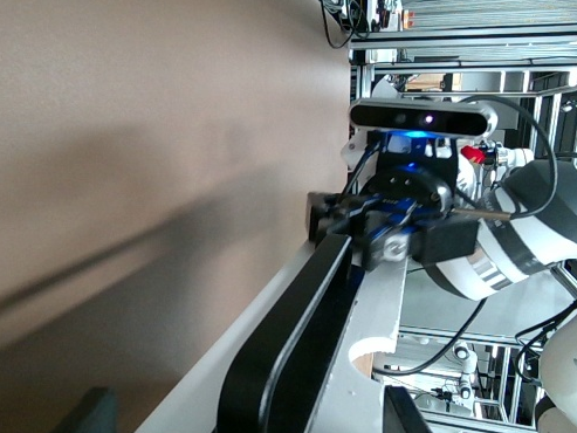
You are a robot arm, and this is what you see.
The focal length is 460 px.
The handle at x=300, y=327 and the point at x=119, y=125: which one is nearer to the camera?
Options: the point at x=119, y=125 | the handle at x=300, y=327

the handle at x=300, y=327

The point at x=173, y=66 and the point at x=211, y=19: which one is nearer to the camera?
Options: the point at x=173, y=66 | the point at x=211, y=19

the point at x=173, y=66

The point at x=131, y=226 and the point at x=9, y=213: which one is nearer to the camera?
Options: the point at x=9, y=213 | the point at x=131, y=226

the point at x=9, y=213

The point at x=6, y=259 and the point at x=489, y=287: which one is nearer to the camera?
Options: the point at x=6, y=259 | the point at x=489, y=287

the point at x=6, y=259

Based on this photo, what's the distance between the point at x=173, y=66 and the handle at x=300, y=327?
Options: 25 inches | 3 inches | 6 inches | 12 inches

12 inches

Measure the straight-line distance from the point at x=6, y=259 to the point at x=9, y=213. (in inches) Round it.

1 inch

